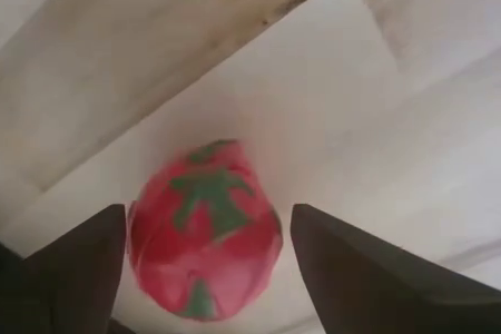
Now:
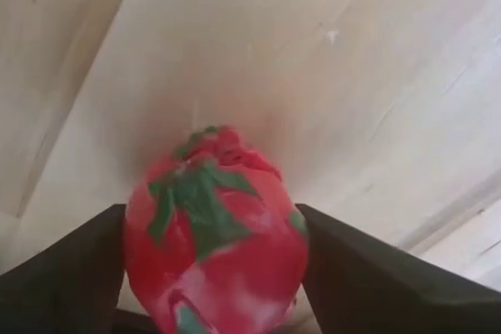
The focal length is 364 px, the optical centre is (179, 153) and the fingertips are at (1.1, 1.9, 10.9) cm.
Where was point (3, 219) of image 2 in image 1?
[28, 190]
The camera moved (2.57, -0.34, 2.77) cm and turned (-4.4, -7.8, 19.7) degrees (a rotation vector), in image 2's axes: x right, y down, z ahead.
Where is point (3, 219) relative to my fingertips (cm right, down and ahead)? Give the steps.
In image 1: (28, 190)
Lens distortion: small
Without the rotation = (28, 190) rotated by (4.4, 7.8, -19.7) degrees = (99, 199)
Shift in x = 99 - 3 = 96 px
Pixels from centre = 99 - 179 = -80 px
Depth = (focal length × move right - pixels from centre × move ahead) / shift = (364 × 2.57 - (-80) × 2.77) / 96 = (935.48 - (-221.6)) / 96 = 1157.08 / 96 = 12.1 cm
Right of the camera = (x - centre x) × depth / focal length = (3 - 179) × 12.1 / 364 = -5.9 cm
Down from the camera = (y - centre y) × depth / focal length = (219 - 153) × 12.1 / 364 = 2.2 cm
From the fingertips = (right, down, depth) - fingertips = (-5.9, 2.2, 12.1) - (1.1, 1.9, 10.9) = (-7.0, 0.3, 1.2) cm
If I closed now, would that point be between the fingertips? no
